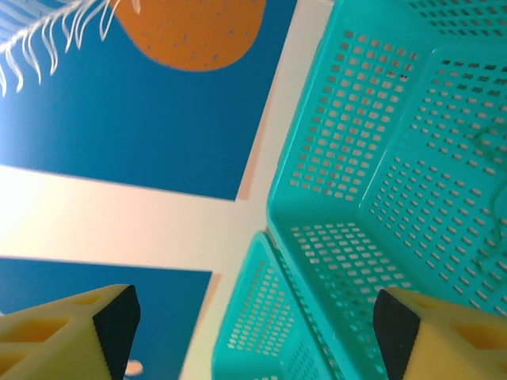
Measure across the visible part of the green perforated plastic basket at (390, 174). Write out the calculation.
Physical size ≈ 20.1 cm
Edges: (272, 190), (501, 190)
Apparent size = 501 - 272 = 229 px
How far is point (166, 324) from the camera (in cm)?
49.5
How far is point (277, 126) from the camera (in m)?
0.376
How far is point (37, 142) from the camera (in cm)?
32.8
